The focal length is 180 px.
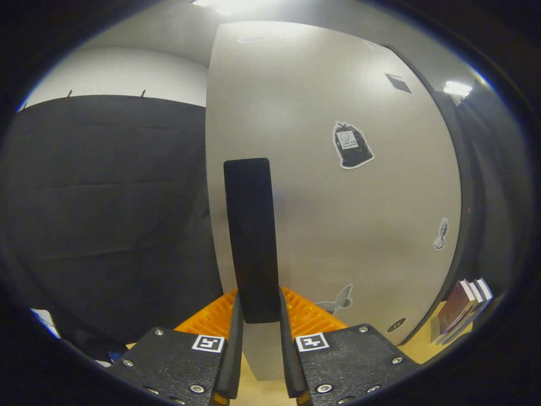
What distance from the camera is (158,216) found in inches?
34.59

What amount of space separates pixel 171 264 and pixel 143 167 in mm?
645

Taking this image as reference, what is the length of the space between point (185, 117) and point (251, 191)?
1.285 metres

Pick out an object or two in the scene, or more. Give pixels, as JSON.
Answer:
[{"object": "pale cabinet door", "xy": [350, 214]}]

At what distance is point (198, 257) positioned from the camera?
1011 mm

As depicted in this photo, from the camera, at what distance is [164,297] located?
31.31 inches

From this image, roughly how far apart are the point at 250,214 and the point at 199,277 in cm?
109.3

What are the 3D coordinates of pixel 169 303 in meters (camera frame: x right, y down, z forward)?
(-0.587, 0.669, 0.804)

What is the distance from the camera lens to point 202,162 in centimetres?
114.0

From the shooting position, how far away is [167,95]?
1031 millimetres

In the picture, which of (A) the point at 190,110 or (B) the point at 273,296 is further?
(A) the point at 190,110

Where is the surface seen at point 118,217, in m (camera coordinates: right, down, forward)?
(-0.765, 0.073, 0.699)

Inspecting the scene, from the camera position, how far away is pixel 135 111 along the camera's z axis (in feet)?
2.484

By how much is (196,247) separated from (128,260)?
0.430 m

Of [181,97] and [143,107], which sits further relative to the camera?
[181,97]

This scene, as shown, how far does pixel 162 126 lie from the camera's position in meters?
0.917

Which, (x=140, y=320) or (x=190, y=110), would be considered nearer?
(x=140, y=320)

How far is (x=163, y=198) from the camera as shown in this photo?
916 millimetres
